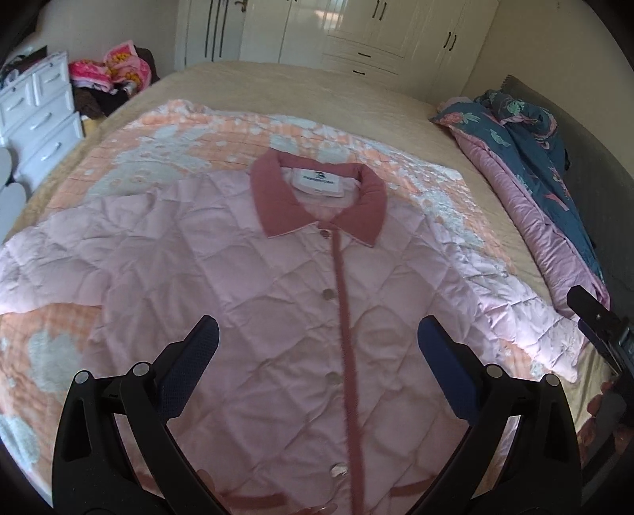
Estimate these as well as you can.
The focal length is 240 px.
**I need the actual distance from pixel (134,199) to pixel (354,445), not the on-screen one.**
41.6 centimetres

**Now find how far pixel (454,225) is from pixel (196,435).**
55.9 centimetres

**How far from the camera would you say pixel (354,445) is?**
17.7 centimetres

**Please compare pixel (196,435) and pixel (392,237) and say which is nearer to the camera.**
Pixel (196,435)

**Pixel (454,225) and pixel (401,386): which is further from the camera?**
Pixel (454,225)

**Does pixel (134,199) appear closer to the camera than pixel (462,190) in this picture?**
Yes

**What is the distance between pixel (462,190) and pixel (401,386), measured point to point?**
59.0 centimetres

